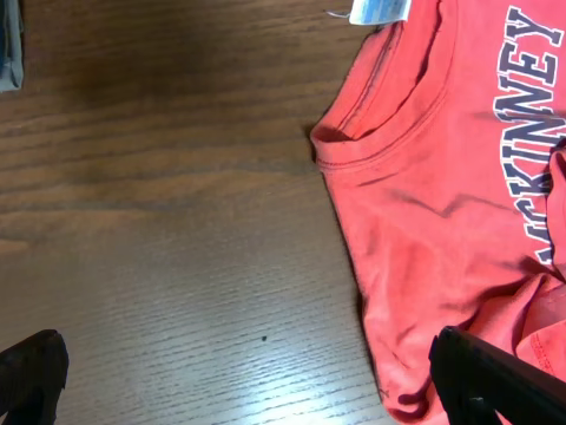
1. Estimate how far from the lens the spot at column 257, row 52 is.
Options: 24 centimeters | 12 centimeters
24 centimeters
2. How much distance lies between the spot at column 118, row 31 and the spot at column 307, row 267, point to point?
Options: 10 centimeters | 19 centimeters
19 centimeters
3. Find the depth of the spot at column 136, row 261.
Options: 11 centimeters | 23 centimeters
23 centimeters
4. What is the depth value of the spot at column 118, row 31?
Options: 2 centimeters | 10 centimeters | 5 centimeters | 22 centimeters
22 centimeters
5. What is the distance between the camera and the spot at column 412, row 233?
Options: 26 centimeters | 42 centimeters
26 centimeters
6. I'm wondering how far the spot at column 257, row 52 is from the spot at column 136, row 261.
Options: 23 centimeters | 15 centimeters
15 centimeters
7. Quick check: how far is the spot at column 412, row 233 from the spot at column 290, row 355?
Options: 17 centimeters | 11 centimeters
11 centimeters
8. What's the camera's distance to the spot at column 307, row 267?
Options: 25 centimeters | 41 centimeters
25 centimeters
